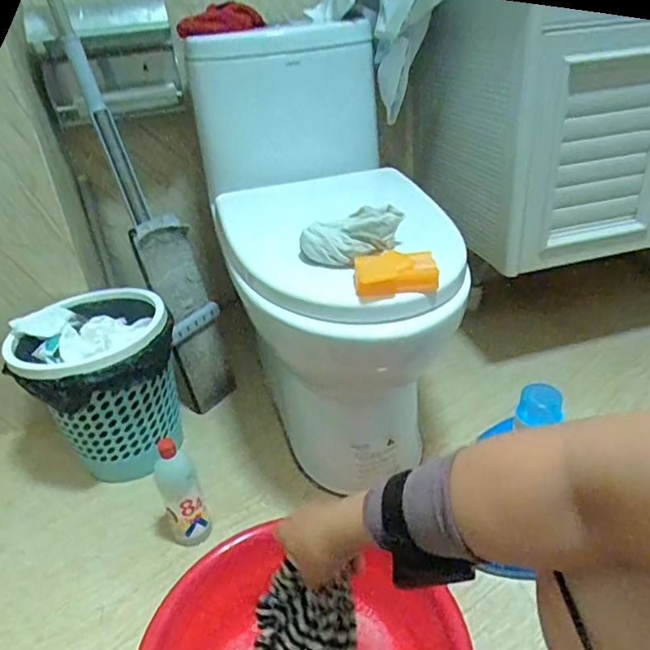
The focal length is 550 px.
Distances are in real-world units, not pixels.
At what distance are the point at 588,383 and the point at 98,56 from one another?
47.47 inches

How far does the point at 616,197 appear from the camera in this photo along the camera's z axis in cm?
97.2

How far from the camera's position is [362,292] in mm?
655

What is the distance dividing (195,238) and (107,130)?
34.5 cm

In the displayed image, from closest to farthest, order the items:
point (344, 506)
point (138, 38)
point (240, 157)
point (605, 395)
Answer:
point (344, 506) → point (138, 38) → point (605, 395) → point (240, 157)

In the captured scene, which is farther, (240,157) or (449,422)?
(240,157)

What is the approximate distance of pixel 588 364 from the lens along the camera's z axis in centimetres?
115.9

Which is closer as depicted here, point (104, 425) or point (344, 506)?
point (344, 506)

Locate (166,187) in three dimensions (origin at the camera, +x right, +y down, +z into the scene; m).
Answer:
(-0.339, -0.295, 1.166)

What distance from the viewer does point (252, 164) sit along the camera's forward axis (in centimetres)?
124.9

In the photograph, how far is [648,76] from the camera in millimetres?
839

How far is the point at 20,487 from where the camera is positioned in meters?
1.00

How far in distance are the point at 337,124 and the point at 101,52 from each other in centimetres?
49.1

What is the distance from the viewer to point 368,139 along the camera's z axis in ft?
3.71

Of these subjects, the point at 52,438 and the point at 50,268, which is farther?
the point at 52,438

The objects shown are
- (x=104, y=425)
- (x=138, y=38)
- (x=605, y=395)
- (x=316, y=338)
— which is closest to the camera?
(x=316, y=338)

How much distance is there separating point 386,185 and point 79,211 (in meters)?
0.62

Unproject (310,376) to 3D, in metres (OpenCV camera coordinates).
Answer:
(-0.022, 0.076, 0.803)

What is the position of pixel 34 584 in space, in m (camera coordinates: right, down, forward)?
(-0.443, 0.395, 0.829)

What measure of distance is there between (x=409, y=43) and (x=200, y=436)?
827 millimetres

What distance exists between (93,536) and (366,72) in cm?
95.5

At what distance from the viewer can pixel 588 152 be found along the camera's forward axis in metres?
0.91

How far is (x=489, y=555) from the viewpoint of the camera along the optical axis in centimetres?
38.7
